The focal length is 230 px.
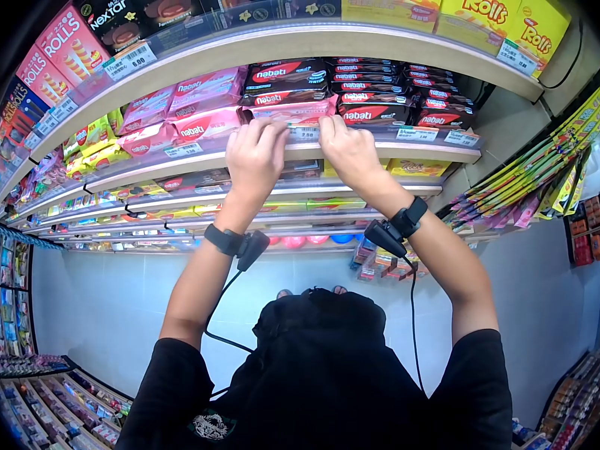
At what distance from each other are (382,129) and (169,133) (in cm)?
37.3

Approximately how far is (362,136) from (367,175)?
0.179 ft

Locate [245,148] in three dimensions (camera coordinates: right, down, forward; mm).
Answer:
(-73, -103, 293)

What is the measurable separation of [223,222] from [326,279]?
1.170 meters

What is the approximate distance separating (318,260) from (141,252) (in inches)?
53.24

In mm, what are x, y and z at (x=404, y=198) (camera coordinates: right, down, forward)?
(142, -37, 291)

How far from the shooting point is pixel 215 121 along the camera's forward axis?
0.336 m

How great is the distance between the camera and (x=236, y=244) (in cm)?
34.4

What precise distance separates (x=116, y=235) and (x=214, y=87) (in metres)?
1.301

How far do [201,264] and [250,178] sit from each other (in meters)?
0.143

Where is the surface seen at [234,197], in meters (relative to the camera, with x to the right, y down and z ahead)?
(-0.096, -0.041, 0.327)

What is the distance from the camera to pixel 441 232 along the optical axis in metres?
0.267

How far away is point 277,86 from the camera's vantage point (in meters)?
0.286

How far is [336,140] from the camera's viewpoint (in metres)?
0.288

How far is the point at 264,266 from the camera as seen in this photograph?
4.315ft

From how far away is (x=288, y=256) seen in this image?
54.31 inches

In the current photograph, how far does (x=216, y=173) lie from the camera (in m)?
0.514

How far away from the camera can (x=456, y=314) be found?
23.8cm
